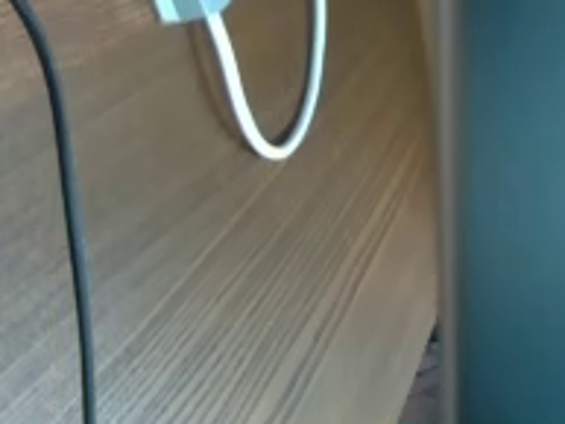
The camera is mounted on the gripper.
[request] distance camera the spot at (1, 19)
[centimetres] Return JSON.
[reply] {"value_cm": 38.6}
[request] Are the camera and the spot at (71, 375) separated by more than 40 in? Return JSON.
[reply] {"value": false}
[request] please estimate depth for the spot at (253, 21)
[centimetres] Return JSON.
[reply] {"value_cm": 57.6}
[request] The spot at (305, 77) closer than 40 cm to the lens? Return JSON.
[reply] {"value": false}
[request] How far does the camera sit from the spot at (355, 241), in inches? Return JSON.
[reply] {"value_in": 28.0}
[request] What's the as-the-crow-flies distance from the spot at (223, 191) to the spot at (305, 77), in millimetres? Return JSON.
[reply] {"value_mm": 138}
